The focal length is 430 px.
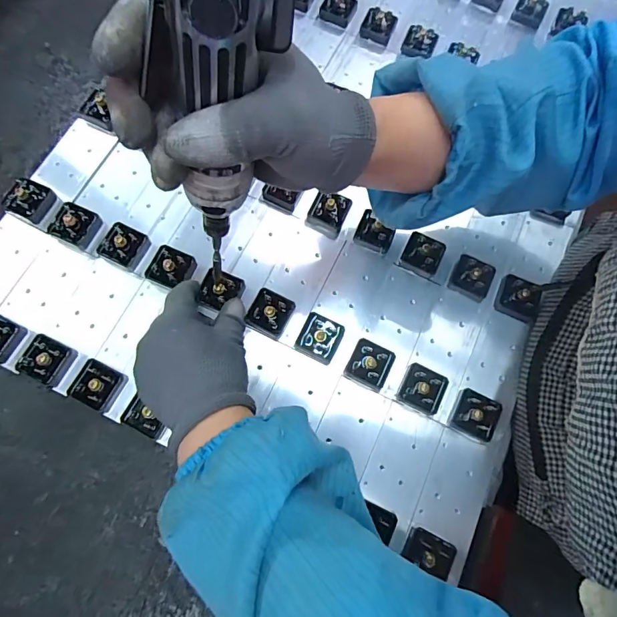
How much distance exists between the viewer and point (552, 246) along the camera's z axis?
42.8 cm

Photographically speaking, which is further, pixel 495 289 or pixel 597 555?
pixel 495 289

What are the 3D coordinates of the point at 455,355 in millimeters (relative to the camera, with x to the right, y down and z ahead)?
(135, 43, 390)

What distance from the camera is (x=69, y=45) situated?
1.643 ft

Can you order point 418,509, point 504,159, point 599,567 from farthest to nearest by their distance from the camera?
point 418,509 → point 504,159 → point 599,567

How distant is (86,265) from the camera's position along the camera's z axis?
401 millimetres

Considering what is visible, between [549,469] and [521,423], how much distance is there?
0.051m

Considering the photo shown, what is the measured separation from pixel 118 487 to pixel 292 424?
8.43 inches

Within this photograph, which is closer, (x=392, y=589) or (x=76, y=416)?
(x=392, y=589)

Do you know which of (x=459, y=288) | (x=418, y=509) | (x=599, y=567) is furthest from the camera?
(x=459, y=288)

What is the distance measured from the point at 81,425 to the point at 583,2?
78.7cm

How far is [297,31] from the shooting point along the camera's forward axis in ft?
1.598

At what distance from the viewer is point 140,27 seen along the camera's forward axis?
0.576ft

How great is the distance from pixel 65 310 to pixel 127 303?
0.055m

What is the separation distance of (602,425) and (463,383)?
6.82 inches

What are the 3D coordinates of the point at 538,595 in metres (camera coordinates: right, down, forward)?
(0.183, 0.229, 0.339)

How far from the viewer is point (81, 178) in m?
0.421

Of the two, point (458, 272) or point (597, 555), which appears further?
point (458, 272)

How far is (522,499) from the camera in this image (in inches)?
14.34

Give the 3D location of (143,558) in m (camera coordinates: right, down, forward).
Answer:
(-0.137, 0.207, 0.353)

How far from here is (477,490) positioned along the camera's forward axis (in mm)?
358

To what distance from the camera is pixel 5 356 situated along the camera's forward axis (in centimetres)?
37.0

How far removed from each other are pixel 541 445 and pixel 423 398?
3.81 inches
